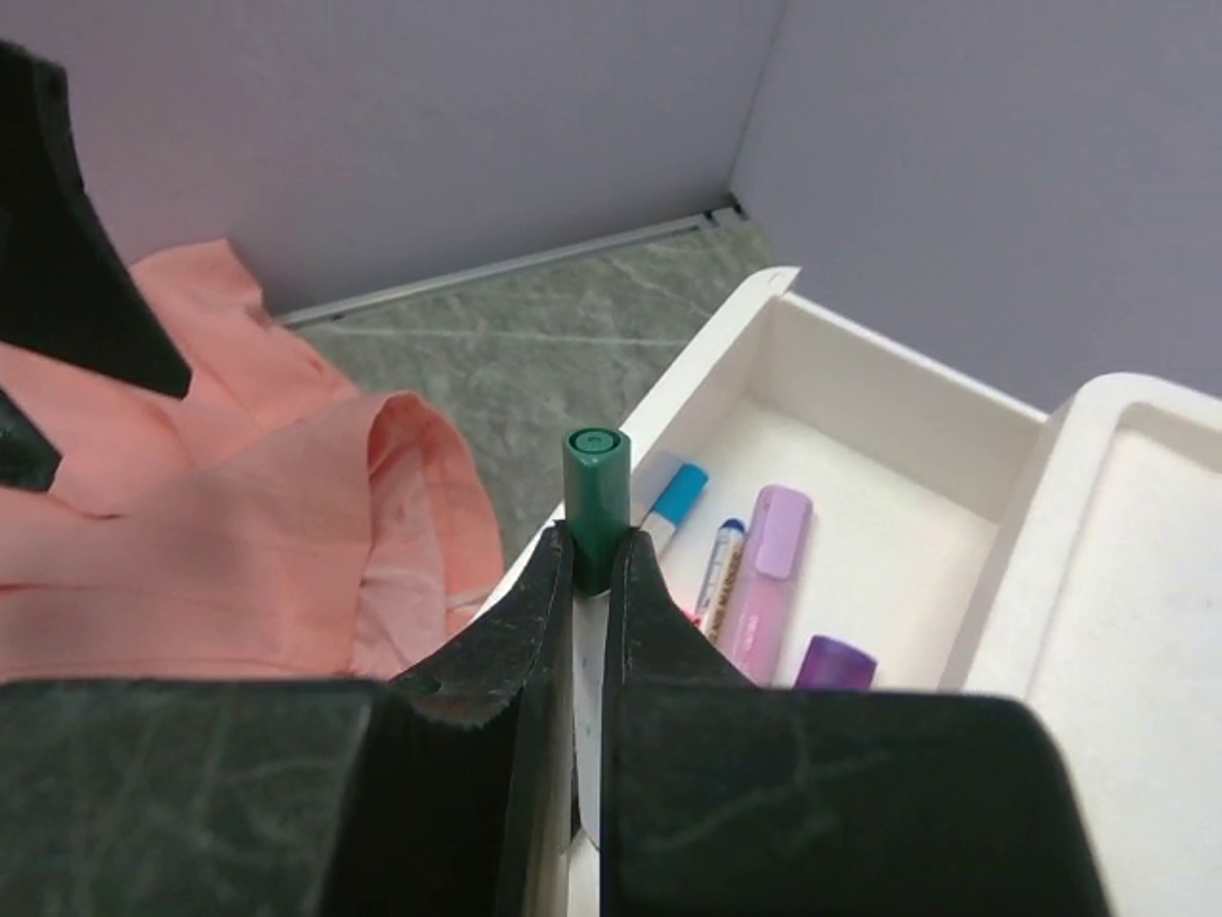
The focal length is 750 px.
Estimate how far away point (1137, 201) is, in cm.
35.7
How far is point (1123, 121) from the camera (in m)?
0.35
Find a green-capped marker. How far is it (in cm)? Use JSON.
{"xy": [596, 478], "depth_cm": 12.8}
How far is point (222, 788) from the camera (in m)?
0.03
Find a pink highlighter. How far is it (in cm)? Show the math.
Pixel: (768, 554)
Edge pixels: (738, 577), (794, 590)
Apparent size = sqrt((794 - 738)^2 + (590 - 577)^2) = 57 px
Actual size ≈ 2.3 cm
Depth = focal length * actual size / apparent size = 750 * 2.3 / 57 = 30.3 cm
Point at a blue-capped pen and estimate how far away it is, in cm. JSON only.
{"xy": [673, 493], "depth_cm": 31.5}
